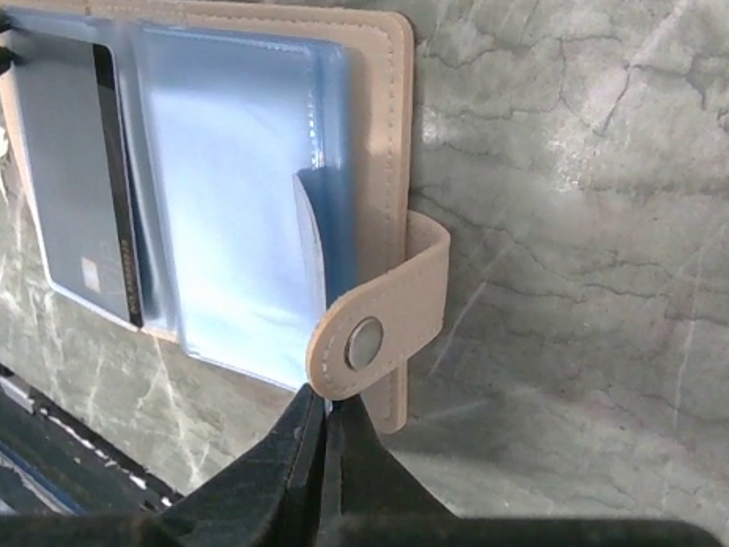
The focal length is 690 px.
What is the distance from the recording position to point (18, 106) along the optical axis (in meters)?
0.220

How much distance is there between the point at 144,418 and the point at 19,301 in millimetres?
81

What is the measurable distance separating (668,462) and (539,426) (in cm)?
2.8

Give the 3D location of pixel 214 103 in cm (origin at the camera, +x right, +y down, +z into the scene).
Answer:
(-3.6, -4.1, 16.7)

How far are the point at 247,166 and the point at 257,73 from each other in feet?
0.075

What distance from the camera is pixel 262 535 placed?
6.5cm

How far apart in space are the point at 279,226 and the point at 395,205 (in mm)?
34

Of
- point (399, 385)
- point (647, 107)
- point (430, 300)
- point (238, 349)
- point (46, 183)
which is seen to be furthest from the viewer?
point (46, 183)

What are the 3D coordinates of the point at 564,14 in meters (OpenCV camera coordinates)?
(0.034, -0.044, 0.120)

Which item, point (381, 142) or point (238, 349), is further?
point (238, 349)

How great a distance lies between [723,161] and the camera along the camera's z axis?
0.113 metres

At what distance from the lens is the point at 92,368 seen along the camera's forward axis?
279 millimetres

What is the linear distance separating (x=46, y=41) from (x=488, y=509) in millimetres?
179

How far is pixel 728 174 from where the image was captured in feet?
0.373

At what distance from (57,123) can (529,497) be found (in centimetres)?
17.1

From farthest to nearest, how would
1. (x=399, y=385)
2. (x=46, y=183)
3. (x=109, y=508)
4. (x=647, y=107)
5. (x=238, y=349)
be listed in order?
(x=109, y=508)
(x=46, y=183)
(x=238, y=349)
(x=399, y=385)
(x=647, y=107)

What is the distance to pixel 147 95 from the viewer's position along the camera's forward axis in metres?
0.179

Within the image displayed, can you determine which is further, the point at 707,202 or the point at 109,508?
the point at 109,508

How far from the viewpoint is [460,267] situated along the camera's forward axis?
0.152 m

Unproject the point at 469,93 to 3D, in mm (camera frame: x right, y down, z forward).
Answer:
(20, -35, 135)

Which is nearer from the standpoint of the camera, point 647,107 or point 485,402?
point 647,107

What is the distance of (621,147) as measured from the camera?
0.122 meters

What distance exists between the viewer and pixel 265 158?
164 millimetres
